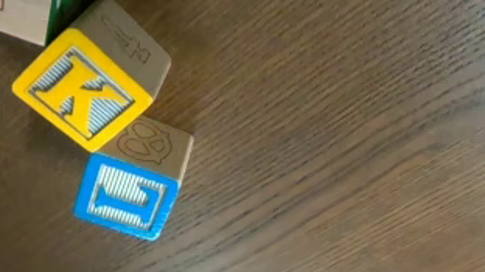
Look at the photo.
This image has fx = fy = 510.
Prompt: Please estimate the real-world length of the blue-faced cube seen at (x=134, y=174), taking its longest visible dimension. I need it in centimeters.
Response: 4.1 cm

Prompt: More than 6 cm wide: is that true of the blue-faced cube seen at (x=134, y=174)?
Response: no

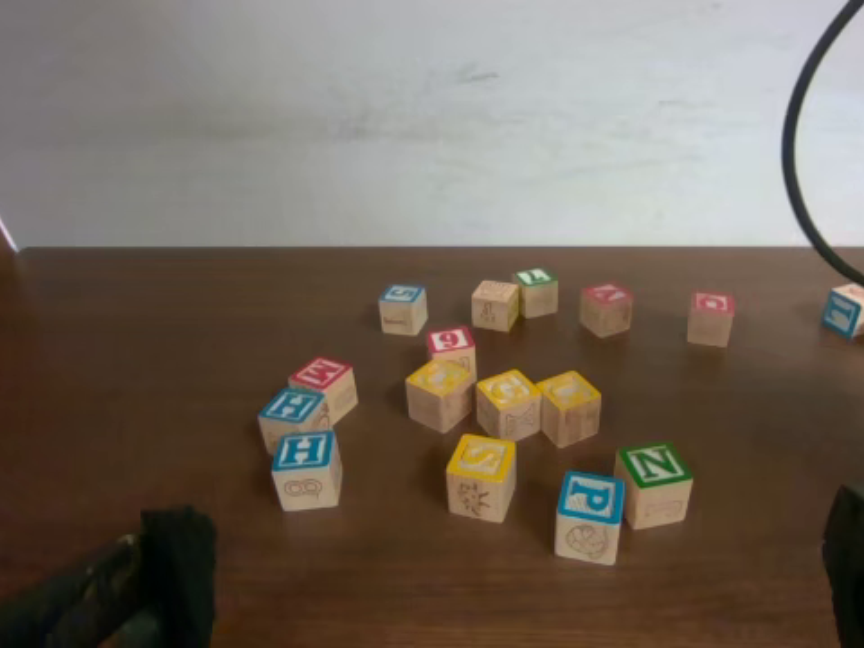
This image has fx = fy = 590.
Prompt: Please estimate the real-world length of the stray cube seen at (x=591, y=506), taking its longest visible dimension. I need it in centimeters.
Response: 4.1 cm

Prompt: More than 6 cm wide: is that true of the stray cube seen at (x=591, y=506)?
Response: no

